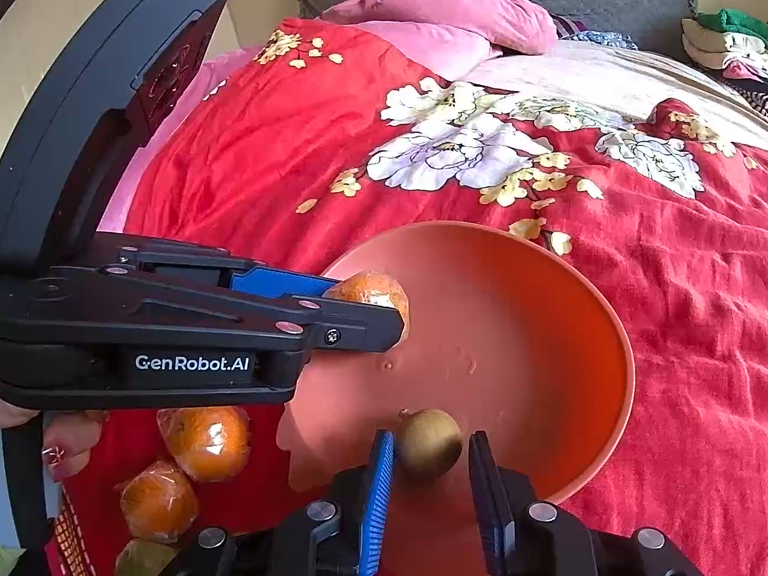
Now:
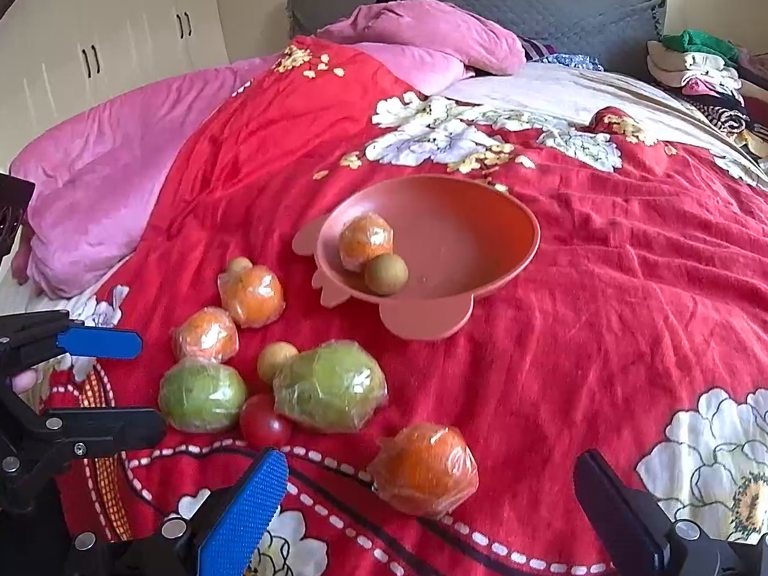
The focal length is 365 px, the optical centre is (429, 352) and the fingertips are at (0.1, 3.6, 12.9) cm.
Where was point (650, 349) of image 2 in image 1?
[751, 568]
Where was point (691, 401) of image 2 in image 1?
out of view
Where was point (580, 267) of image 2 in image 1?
[679, 408]
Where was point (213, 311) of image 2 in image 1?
[160, 470]
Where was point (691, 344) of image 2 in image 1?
out of view
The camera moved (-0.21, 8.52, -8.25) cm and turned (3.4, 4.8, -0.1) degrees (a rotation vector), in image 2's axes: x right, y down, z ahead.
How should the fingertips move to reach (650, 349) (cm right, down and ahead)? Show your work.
Same point in image 1: (751, 568)
Lens distortion: too large to triangulate
Estimated depth ≈ 16.2 cm
Right of the camera ≈ 11.3 cm
Down from the camera ≈ -0.2 cm
From the fingertips = (right, down, depth) - fingertips = (11.3, -0.2, 16.2) - (0.1, 3.6, 12.9) = (11.2, -3.8, 3.3) cm
Would the fingertips close on that exact spot? no
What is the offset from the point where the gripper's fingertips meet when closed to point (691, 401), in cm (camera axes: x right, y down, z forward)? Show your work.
Same point in image 1: out of view, so can't triangulate
Estimated depth ≈ 14.0 cm
Right of the camera ≈ 12.5 cm
Down from the camera ≈ 2.4 cm
From the fingertips = (right, down, depth) - fingertips = (12.5, 2.4, 14.0) - (0.1, 3.6, 12.9) = (12.4, -1.2, 1.1) cm
Would the fingertips close on that exact spot? no
